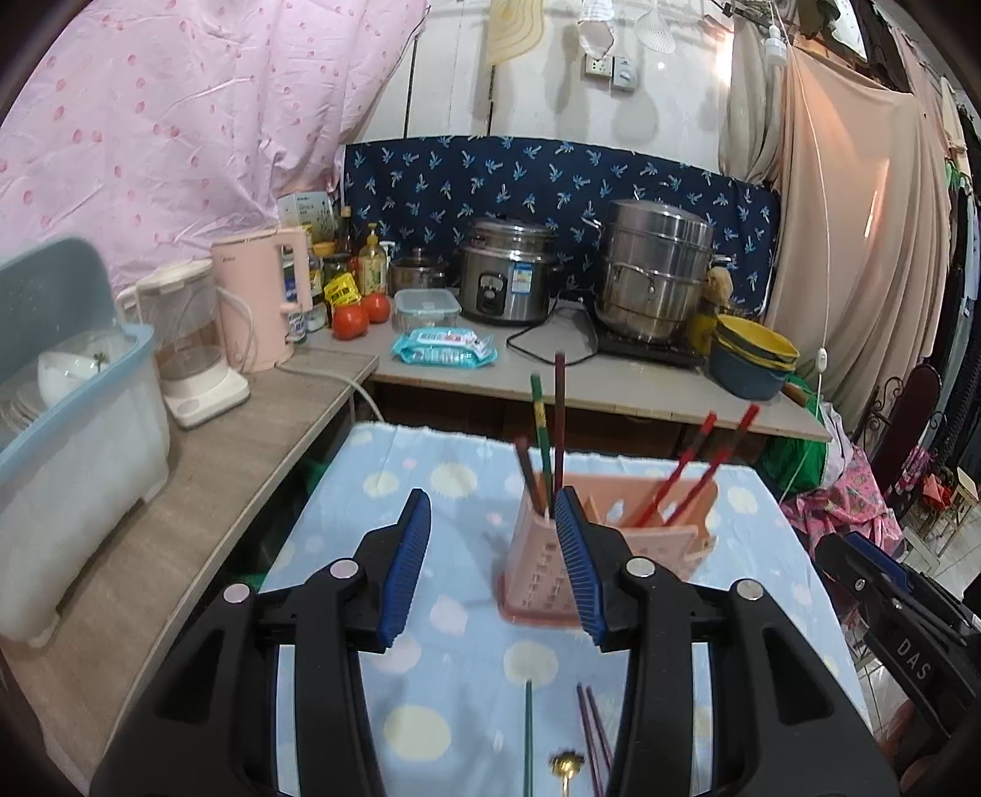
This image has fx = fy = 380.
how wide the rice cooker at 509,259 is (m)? 0.223 m
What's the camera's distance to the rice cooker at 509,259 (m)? About 0.846 m from the camera.
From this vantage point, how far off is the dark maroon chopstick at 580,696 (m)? 0.244 m, roughly.
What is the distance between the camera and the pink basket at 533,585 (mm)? Looks like 287 mm.
